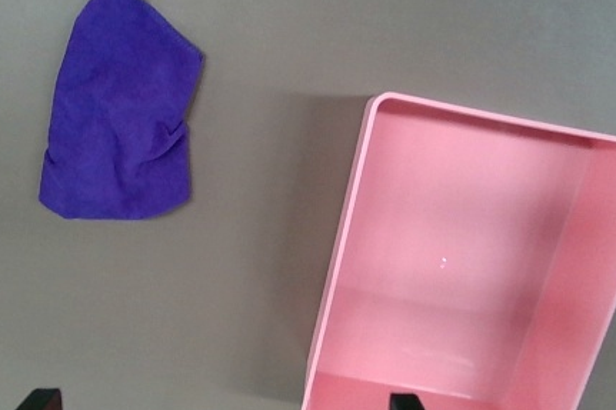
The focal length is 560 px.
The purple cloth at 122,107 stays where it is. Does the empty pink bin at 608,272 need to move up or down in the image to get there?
up
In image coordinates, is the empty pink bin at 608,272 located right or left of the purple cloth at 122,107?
right
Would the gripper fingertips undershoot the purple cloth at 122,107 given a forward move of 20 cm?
Yes.
